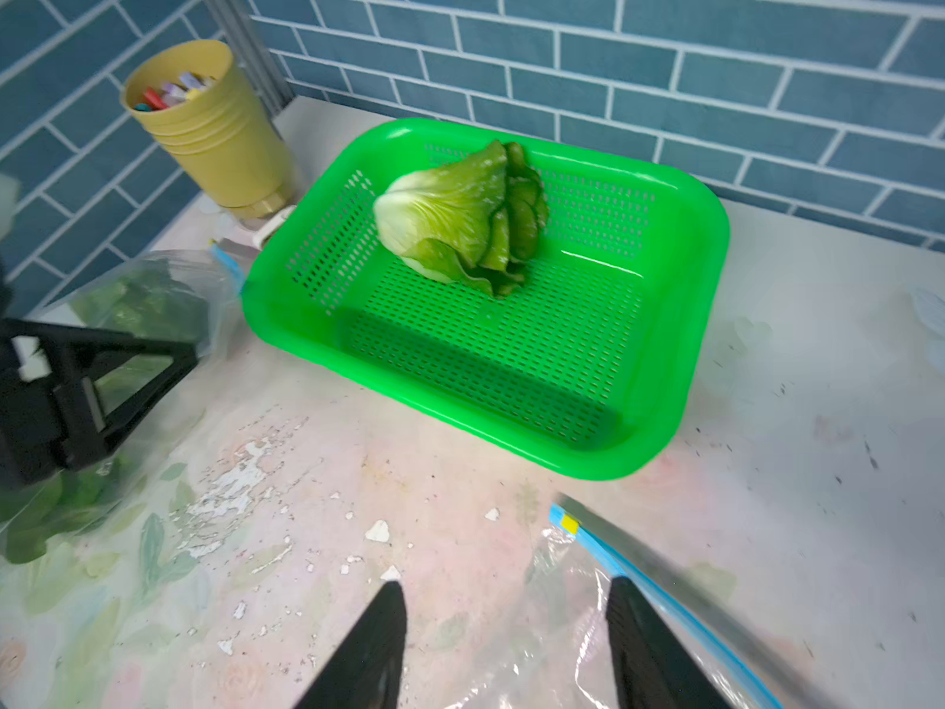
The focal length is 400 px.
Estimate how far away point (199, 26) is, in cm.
56.1
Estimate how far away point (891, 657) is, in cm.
27.1
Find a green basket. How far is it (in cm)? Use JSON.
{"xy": [559, 367], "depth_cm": 38.7}
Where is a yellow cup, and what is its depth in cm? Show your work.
Position in the image: (217, 134)
Edges: (174, 157), (261, 107)
Size in pixels = sqrt((261 - 174)**2 + (157 - 107)**2) = 100 px
Actual size ~ 10.3 cm
Distance = focal length * actual size / size in pixels = 400 * 10.3 / 100 = 41.2 cm
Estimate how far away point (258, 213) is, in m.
0.498
